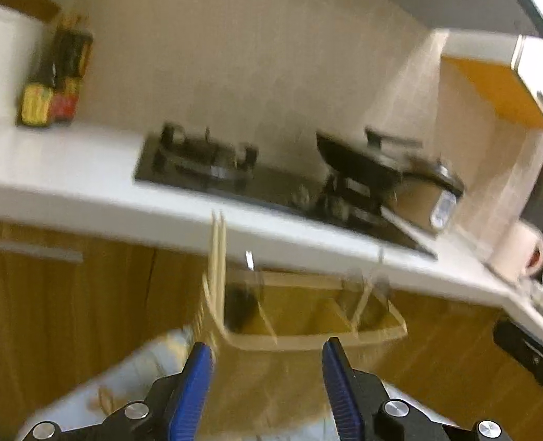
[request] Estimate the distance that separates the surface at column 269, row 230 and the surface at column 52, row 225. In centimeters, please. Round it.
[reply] 31 cm.
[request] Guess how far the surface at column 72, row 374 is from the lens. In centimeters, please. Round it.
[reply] 47 cm.
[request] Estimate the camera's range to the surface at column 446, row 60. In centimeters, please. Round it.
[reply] 107 cm.
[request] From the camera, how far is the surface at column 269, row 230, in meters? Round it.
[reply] 0.47 m.
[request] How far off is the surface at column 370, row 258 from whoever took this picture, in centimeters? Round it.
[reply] 55 cm.
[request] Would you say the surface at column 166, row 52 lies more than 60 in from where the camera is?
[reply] No.
